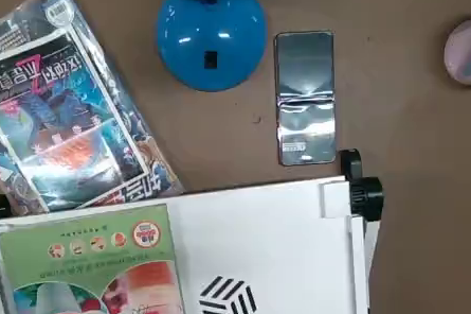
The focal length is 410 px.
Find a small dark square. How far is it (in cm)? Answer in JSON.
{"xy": [210, 59], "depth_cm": 49.6}
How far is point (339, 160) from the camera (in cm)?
55.3
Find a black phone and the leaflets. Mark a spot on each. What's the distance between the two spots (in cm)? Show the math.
Black phone: at (306, 96), depth: about 53.3 cm
Leaflets: at (57, 108), depth: about 51.4 cm
Offset in the image plane: about 31.8 cm
Depth offset = 53.3 - 51.4 = 1.9 cm
Total distance = sqrt(offset in the image plane^2 + depth offset^2) = sqrt(31.8^2 + 1.9^2) = 31.9 cm
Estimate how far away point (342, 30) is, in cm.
52.3
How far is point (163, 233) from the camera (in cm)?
43.9
